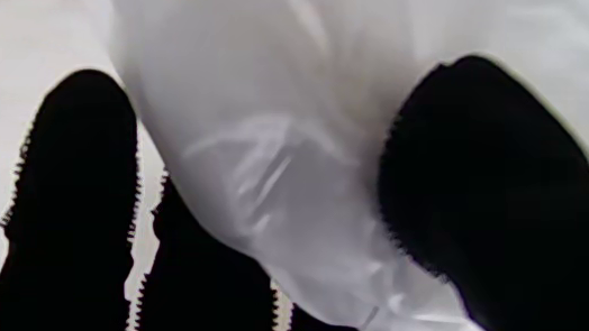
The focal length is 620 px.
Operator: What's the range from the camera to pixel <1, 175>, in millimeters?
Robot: 549 mm from the camera.
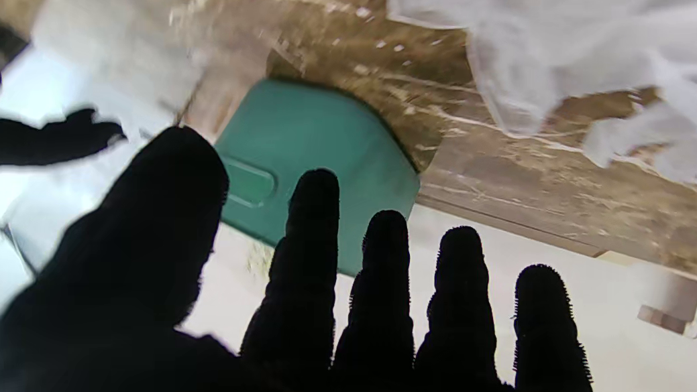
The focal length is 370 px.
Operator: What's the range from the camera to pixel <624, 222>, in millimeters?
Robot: 331 mm from the camera.
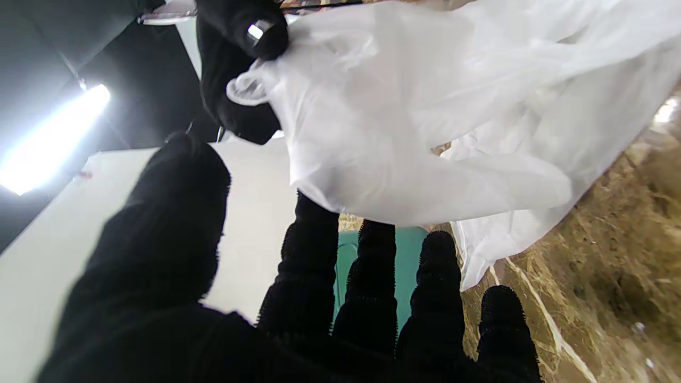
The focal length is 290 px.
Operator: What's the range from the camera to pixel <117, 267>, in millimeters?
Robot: 53 mm from the camera.
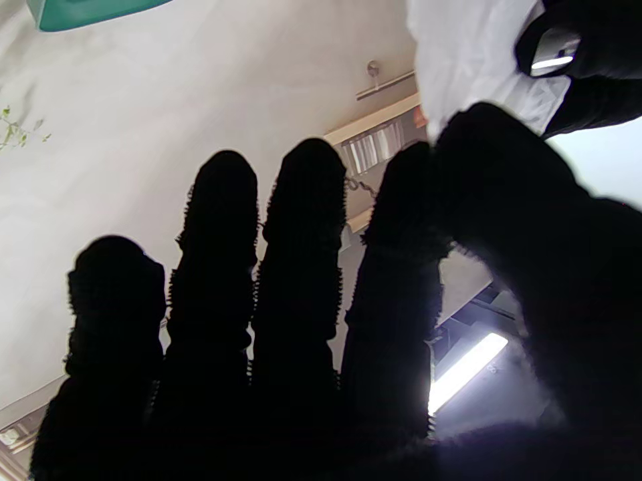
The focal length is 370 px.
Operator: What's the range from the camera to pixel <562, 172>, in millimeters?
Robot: 70 mm from the camera.
